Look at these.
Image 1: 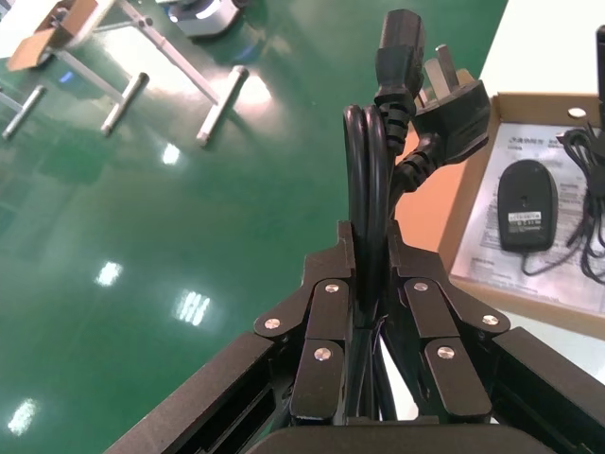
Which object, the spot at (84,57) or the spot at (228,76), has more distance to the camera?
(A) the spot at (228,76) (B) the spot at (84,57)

B

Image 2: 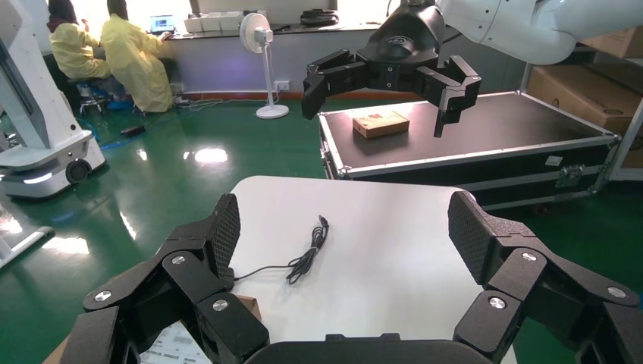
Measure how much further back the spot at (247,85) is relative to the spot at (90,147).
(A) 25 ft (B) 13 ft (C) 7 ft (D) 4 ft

D

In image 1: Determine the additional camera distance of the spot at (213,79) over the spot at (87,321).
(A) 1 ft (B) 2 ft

A

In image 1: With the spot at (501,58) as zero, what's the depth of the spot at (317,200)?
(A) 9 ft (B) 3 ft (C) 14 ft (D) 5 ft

B

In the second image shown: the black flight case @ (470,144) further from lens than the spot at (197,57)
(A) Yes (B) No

B

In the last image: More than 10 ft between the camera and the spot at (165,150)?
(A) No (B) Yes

A

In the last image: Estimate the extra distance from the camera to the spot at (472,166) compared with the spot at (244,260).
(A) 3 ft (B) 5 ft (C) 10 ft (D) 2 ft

A

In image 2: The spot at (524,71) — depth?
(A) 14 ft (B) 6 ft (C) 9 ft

C

